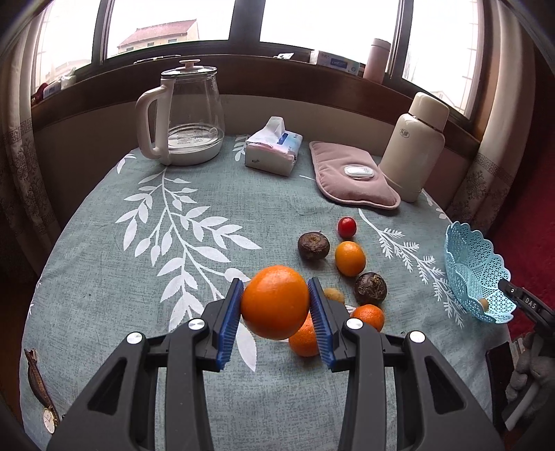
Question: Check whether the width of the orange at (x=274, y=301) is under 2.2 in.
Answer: Yes

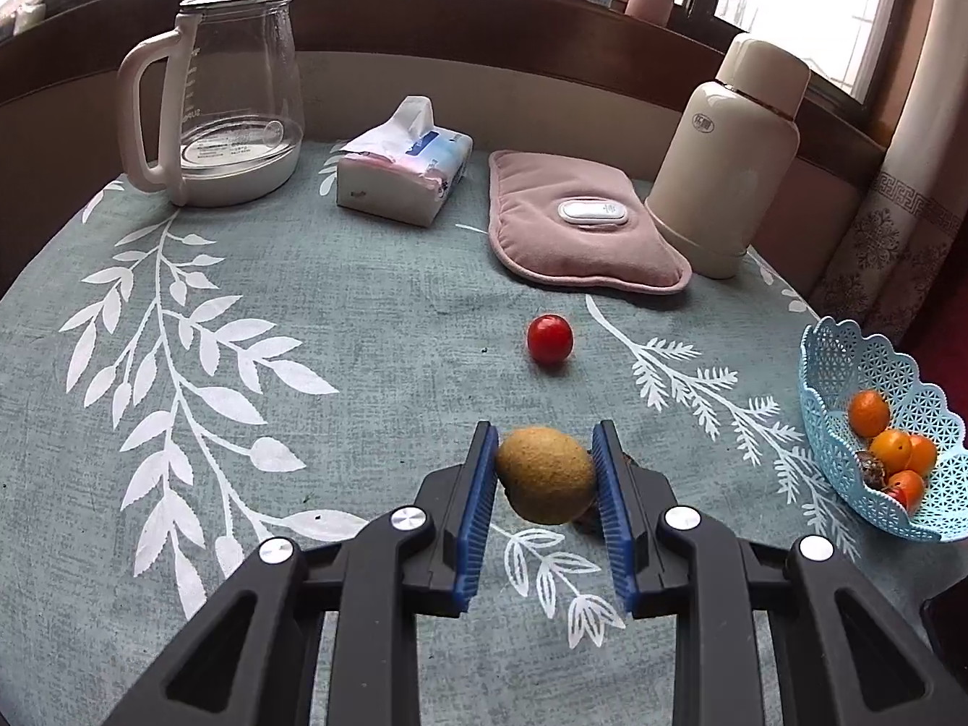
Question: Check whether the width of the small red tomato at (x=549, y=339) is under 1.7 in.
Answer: Yes

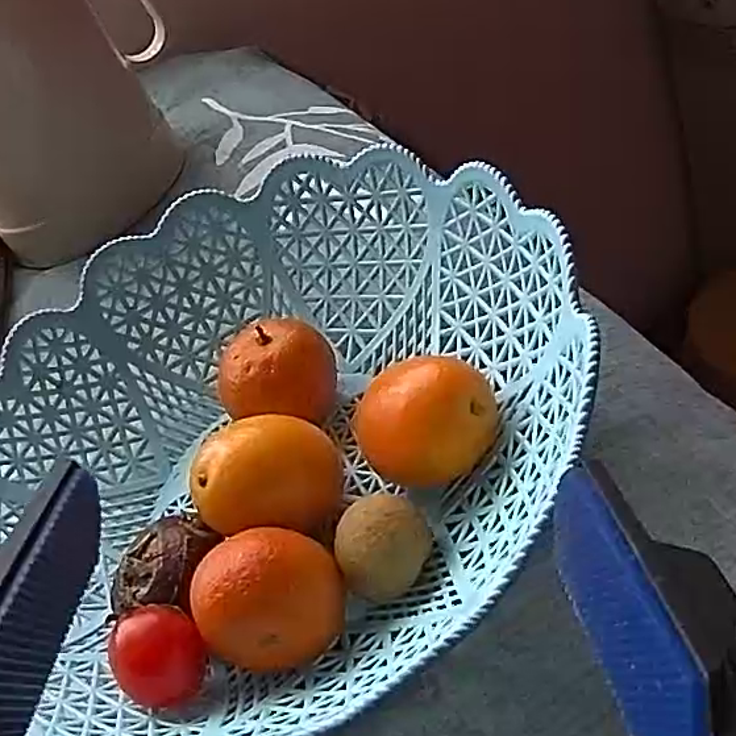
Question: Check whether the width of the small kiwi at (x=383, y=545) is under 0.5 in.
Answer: No

